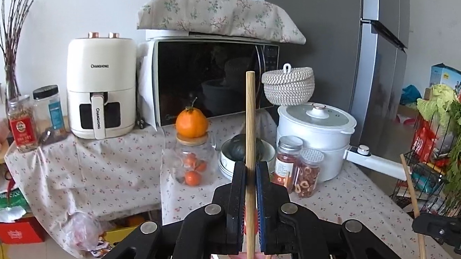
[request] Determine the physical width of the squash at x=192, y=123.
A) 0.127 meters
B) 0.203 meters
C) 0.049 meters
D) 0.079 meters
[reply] D)
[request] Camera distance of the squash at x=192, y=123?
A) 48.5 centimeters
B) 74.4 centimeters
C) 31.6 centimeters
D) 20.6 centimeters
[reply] A)
